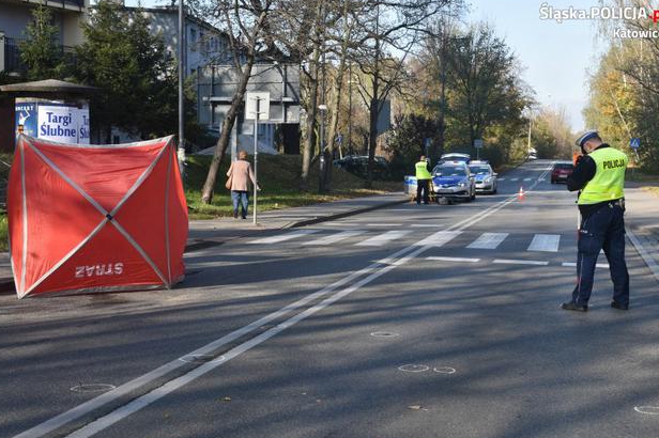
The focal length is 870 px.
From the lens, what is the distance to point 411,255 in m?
14.9

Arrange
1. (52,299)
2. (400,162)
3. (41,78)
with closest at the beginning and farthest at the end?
(52,299), (41,78), (400,162)

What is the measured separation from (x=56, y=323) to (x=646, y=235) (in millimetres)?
14945

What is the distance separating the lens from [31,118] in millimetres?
19331

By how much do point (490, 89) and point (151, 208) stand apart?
67.1 metres

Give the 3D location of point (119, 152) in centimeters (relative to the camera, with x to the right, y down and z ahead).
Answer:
(-267, -85, 1110)

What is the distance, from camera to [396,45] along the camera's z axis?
38291mm

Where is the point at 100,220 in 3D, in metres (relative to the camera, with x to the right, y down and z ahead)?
(-2.77, 0.02, 10.55)

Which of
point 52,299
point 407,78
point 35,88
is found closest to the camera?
point 52,299

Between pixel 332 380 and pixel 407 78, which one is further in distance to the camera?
pixel 407 78

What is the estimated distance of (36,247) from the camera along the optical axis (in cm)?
1025

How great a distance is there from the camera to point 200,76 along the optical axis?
95.6 ft

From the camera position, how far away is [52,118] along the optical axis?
63.5 ft

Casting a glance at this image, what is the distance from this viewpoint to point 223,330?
8.21 meters

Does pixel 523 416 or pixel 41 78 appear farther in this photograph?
pixel 41 78

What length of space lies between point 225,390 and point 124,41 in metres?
30.6

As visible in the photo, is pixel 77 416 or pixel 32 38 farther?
pixel 32 38

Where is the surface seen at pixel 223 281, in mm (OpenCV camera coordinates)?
(-1431, 841, 11765)

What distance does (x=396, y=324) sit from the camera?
8592mm

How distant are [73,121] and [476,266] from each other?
10.6 meters

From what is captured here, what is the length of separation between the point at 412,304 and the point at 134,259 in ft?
11.5

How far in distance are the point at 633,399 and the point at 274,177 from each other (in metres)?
33.7

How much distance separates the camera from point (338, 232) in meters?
20.4
